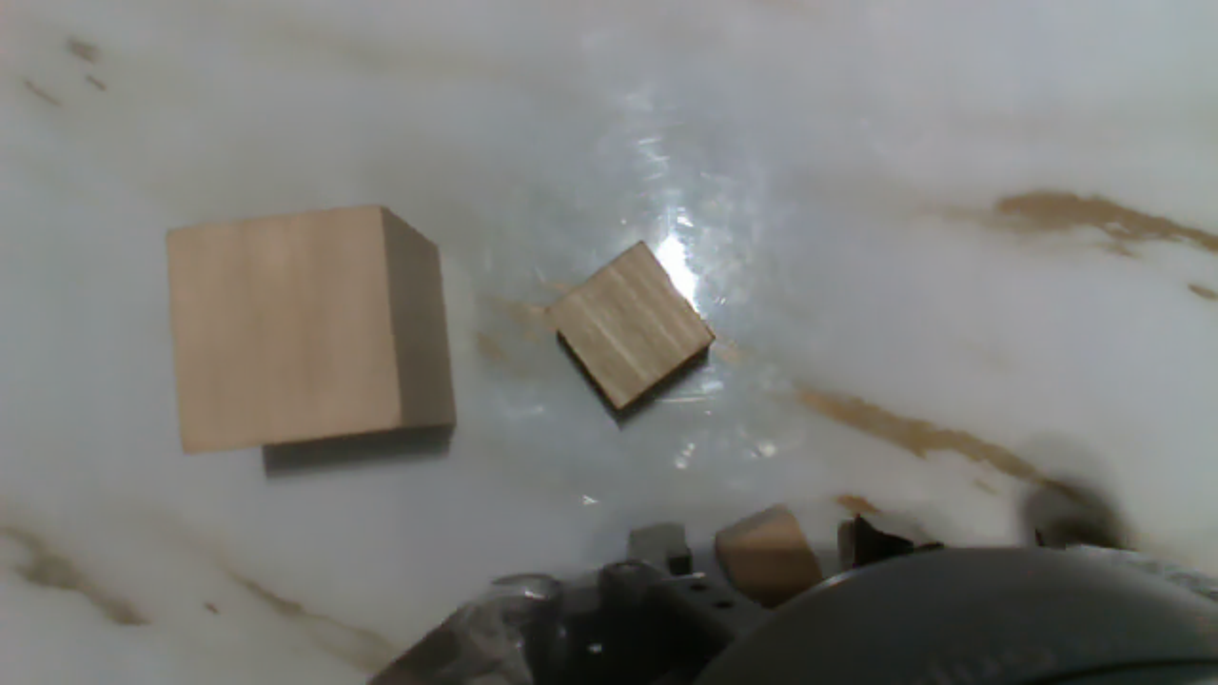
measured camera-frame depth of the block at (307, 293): 19 cm
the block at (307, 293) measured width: 6 cm
